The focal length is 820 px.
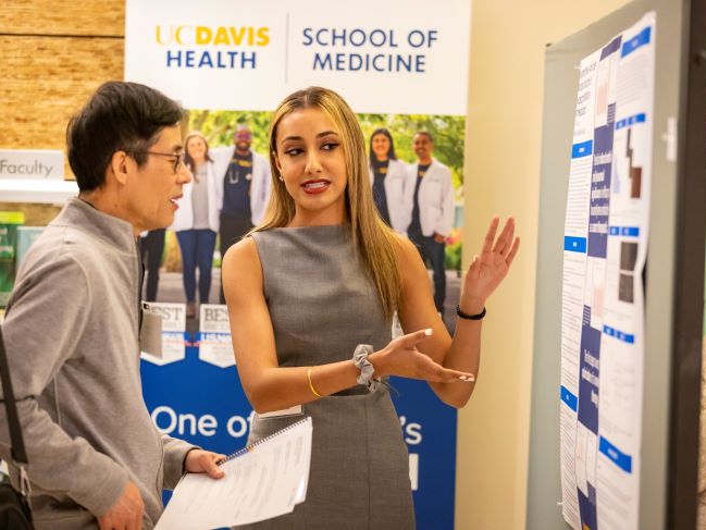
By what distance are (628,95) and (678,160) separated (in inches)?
10.2

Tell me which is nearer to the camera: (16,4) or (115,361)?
(115,361)

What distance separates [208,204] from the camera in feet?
10.9

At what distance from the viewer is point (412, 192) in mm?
3334

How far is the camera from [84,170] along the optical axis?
66.2 inches

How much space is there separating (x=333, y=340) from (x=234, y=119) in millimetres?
1578

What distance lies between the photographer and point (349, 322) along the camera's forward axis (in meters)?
2.05

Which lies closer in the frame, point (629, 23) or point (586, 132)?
point (629, 23)

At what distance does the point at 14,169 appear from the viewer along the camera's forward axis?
11.4 feet

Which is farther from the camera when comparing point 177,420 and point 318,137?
point 177,420

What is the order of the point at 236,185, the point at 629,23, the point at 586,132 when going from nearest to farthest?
the point at 629,23 < the point at 586,132 < the point at 236,185

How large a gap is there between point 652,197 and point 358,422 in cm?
97

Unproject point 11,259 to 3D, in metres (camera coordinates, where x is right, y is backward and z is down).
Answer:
(-1.43, -3.45, -0.02)

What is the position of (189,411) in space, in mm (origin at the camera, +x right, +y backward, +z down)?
(-667, -3359, 600)

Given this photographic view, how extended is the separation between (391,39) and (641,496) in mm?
2312

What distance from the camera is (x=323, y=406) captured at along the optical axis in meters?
2.04

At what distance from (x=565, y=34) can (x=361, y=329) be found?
2308 millimetres

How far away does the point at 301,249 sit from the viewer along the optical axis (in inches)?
83.5

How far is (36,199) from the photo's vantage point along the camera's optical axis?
11.3 feet

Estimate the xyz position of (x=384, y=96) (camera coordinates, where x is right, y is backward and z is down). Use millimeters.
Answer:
(127, -3313, -679)

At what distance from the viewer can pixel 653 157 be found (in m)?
1.34

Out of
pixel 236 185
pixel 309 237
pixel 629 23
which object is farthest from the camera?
pixel 236 185

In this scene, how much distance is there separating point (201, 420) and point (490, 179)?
166 centimetres
